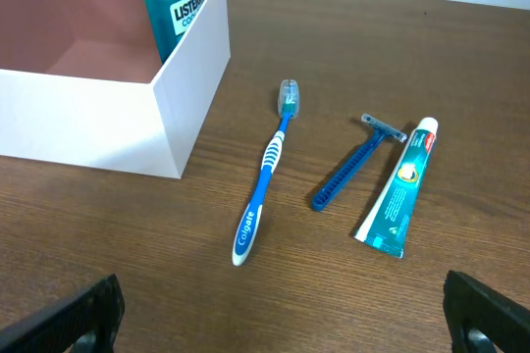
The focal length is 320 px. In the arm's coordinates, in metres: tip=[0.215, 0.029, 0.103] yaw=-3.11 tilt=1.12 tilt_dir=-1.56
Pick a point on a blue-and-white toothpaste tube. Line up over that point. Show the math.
Blue-and-white toothpaste tube: at (381, 231)
Spot straight below the gripper: below the image
Offset right in the image ~ 0.083 m
Offset up in the image ~ 0.082 m
Image right, in the arm's axes = (cos(yaw), sin(yaw)) = (cos(-3.11), sin(-3.11)) = (-1.000, -0.032)
Image up, in the arm's axes = (-sin(yaw), cos(yaw)) = (0.032, -1.000)
Move = offset right * image right + offset up * image up = 0.083 * (-1.000, -0.032) + 0.082 * (0.032, -1.000) = (-0.080, -0.085) m
New position = tip + move = (0.215, 0.029) + (-0.080, -0.085) = (0.135, -0.056) m
Distance to move = sqrt((-0.080)**2 + (-0.085)**2) = 0.117 m
Already lined up (within 0.02 m)? 0.117 >= 0.02, so no
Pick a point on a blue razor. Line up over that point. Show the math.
Blue razor: at (386, 131)
Spot straight below the gripper: below the image
Offset right in the image ~ 0.106 m
Offset up in the image ~ 0.182 m
Image right, in the arm's axes = (cos(yaw), sin(yaw)) = (cos(-3.11), sin(-3.11)) = (-1.000, -0.032)
Image up, in the arm's axes = (-sin(yaw), cos(yaw)) = (0.032, -1.000)
Move = offset right * image right + offset up * image up = 0.106 * (-1.000, -0.032) + 0.182 * (0.032, -1.000) = (-0.100, -0.185) m
New position = tip + move = (0.215, 0.029) + (-0.100, -0.185) = (0.115, -0.156) m
Distance to move = sqrt((-0.100)**2 + (-0.185)**2) = 0.210 m
Already lined up (within 0.02 m)? 0.210 >= 0.02, so no
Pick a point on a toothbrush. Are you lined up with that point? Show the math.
Toothbrush: at (290, 91)
Spot straight below the gripper: below the image
Offset right in the image ~ 0.018 m
Offset up in the image ~ 0.225 m
Image right, in the arm's axes = (cos(yaw), sin(yaw)) = (cos(-3.11), sin(-3.11)) = (-1.000, -0.032)
Image up, in the arm's axes = (-sin(yaw), cos(yaw)) = (0.032, -1.000)
Move = offset right * image right + offset up * image up = 0.018 * (-1.000, -0.032) + 0.225 * (0.032, -1.000) = (-0.011, -0.226) m
New position = tip + move = (0.215, 0.029) + (-0.011, -0.226) = (0.204, -0.197) m
Distance to move = sqrt((-0.011)**2 + (-0.226)**2) = 0.226 m
Lined up (within 0.02 m)? 0.226 >= 0.02, so no
